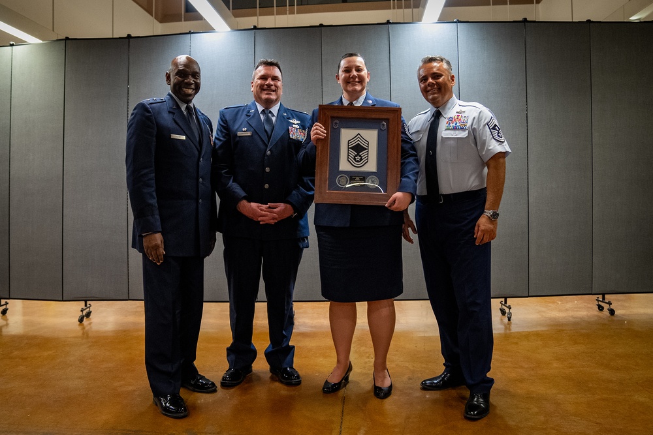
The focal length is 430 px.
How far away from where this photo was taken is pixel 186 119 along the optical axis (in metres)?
2.37

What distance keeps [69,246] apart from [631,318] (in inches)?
214

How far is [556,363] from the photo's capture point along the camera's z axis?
9.40 feet

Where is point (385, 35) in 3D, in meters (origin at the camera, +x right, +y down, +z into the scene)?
(0.58, -1.79, 4.18)

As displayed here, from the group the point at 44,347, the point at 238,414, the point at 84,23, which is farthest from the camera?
the point at 84,23

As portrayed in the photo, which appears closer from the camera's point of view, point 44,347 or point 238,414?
point 238,414

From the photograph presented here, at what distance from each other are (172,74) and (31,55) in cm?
303

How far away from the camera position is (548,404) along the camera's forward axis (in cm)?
228

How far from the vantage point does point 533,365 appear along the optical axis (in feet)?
9.30

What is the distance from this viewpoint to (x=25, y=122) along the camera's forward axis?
4.33 m

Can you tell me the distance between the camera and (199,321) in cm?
248

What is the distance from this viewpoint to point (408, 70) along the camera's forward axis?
4195 millimetres

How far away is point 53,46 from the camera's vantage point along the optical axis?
4.29 meters

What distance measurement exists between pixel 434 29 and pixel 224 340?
3469 mm

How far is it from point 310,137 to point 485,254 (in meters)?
1.15

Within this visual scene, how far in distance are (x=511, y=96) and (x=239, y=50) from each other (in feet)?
8.91

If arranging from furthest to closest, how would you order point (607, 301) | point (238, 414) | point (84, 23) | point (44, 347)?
point (84, 23) > point (607, 301) > point (44, 347) > point (238, 414)

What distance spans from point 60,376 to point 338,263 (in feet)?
6.41

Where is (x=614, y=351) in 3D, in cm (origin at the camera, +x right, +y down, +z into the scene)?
(209, 97, 309)

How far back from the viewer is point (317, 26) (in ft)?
13.8

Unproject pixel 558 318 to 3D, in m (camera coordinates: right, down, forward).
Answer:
(2.15, 0.94, 3.95)

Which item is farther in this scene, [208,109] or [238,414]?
[208,109]

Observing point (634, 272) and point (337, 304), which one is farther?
point (634, 272)
